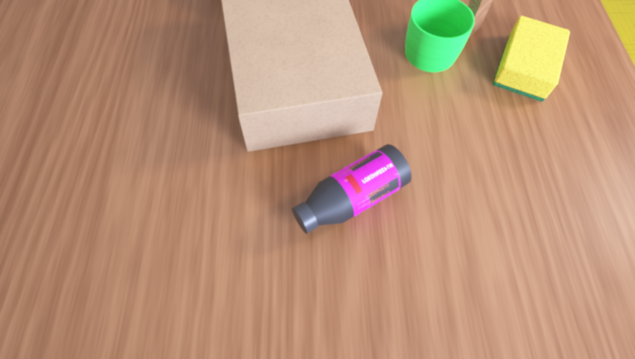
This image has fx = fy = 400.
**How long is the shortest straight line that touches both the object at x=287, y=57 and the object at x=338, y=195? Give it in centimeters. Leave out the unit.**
4.0

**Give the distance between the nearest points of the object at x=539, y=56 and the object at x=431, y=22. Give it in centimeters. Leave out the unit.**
5.2

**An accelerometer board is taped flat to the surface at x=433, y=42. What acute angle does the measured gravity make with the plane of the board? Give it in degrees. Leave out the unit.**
0

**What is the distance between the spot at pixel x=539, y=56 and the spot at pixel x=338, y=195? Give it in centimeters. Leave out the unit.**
32.5

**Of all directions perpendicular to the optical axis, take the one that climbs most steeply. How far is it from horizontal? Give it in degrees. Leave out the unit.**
28

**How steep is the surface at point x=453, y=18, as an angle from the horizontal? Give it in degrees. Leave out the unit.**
88

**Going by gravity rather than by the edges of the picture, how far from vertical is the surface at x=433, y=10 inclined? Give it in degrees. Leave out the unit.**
2

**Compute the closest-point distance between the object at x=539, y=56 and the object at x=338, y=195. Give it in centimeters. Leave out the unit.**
19.3

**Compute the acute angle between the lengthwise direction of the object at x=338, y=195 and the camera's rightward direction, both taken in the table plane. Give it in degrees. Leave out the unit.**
33

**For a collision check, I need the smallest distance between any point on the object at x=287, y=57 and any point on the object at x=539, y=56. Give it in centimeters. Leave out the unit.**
17.2

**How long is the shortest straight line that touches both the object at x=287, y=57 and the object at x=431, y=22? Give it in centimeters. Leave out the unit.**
7.2

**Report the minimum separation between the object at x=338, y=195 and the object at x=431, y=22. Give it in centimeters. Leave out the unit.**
15.0

